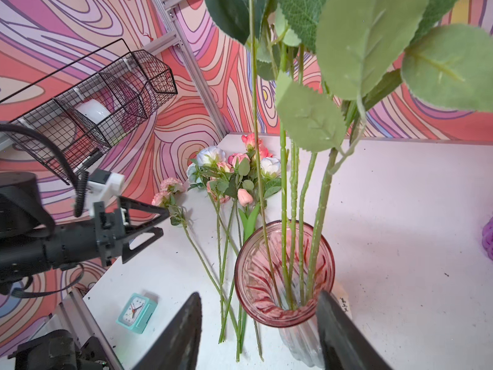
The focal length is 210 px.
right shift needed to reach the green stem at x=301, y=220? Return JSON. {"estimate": true}
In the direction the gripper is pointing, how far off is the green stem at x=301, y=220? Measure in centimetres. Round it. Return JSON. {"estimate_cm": 11}
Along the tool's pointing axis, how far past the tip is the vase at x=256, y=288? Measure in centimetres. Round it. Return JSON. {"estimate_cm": 9}
